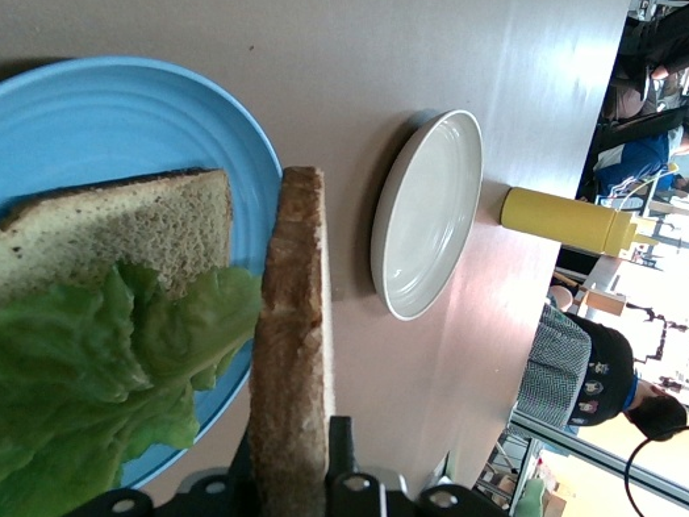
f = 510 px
[INFO] the blue plate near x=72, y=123 side relative to gripper (left/right): left
[INFO] forward gripper travel left to the toast near x=166, y=221 (millimeters): 81
[INFO] the blue plate z distance from camera (millimeters): 193
[INFO] required lateral move for the toast near x=166, y=221: left
